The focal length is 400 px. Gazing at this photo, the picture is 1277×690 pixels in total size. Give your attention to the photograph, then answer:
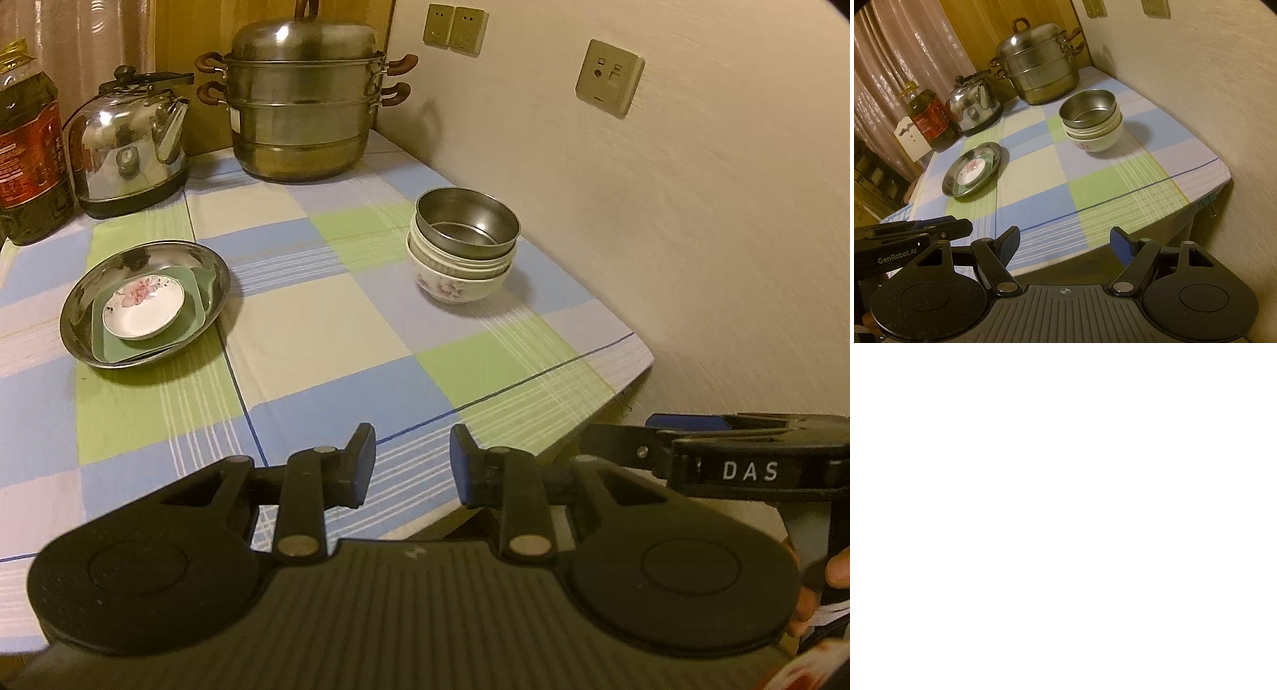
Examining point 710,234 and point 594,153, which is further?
point 594,153

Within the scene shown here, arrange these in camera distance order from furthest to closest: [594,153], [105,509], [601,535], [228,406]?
[594,153], [228,406], [105,509], [601,535]

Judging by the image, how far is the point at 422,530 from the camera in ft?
0.92

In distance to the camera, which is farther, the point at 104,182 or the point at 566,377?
the point at 104,182

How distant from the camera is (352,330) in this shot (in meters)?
0.41

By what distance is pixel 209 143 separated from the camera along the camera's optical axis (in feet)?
2.25

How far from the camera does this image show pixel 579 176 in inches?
19.42

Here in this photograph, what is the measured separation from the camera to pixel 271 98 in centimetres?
51.3

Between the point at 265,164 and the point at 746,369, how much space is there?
0.78m

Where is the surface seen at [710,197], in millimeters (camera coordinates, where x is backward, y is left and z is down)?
(-344, -343, -159)

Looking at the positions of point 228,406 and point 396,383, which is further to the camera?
point 396,383

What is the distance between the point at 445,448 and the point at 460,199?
0.29 m

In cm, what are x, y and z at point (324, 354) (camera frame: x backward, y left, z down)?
(-38.7, 8.9, 1.9)

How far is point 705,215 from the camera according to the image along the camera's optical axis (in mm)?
356

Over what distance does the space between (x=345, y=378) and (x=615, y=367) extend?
1.036ft

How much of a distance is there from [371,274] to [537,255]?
26.4 centimetres

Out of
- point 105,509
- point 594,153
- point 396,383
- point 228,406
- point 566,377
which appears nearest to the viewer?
point 105,509

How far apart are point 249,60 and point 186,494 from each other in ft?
2.12

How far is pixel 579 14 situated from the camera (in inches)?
14.78

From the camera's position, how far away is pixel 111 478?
0.25 meters

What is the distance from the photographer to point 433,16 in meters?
0.59

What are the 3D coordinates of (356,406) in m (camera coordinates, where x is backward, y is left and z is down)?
(-0.350, 0.051, 0.065)

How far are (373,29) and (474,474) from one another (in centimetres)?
71.0
